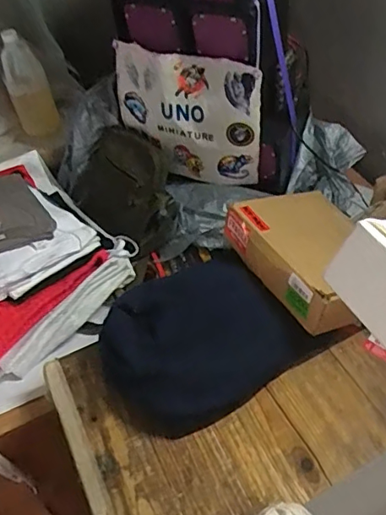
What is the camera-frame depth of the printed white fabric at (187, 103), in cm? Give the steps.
Edge pixels: (120, 112), (260, 112)
True span across the line of sight ≈ 26.5 cm
Apparent span = 260 − 120 = 140 px
Focal length ≈ 530 px
Depth = focal length × true span ÷ apparent span = 530 × 26.5 ÷ 140 = 100.3 cm
